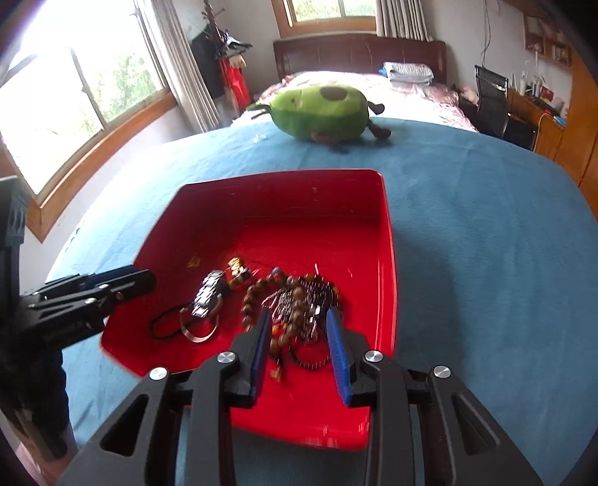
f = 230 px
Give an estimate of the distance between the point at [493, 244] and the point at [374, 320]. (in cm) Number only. 18.1
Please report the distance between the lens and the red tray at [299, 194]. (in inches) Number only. 9.8
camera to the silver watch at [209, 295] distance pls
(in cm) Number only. 21.3
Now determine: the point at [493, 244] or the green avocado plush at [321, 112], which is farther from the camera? green avocado plush at [321, 112]
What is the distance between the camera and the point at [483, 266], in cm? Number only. 19.1
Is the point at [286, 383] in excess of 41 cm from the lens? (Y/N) N
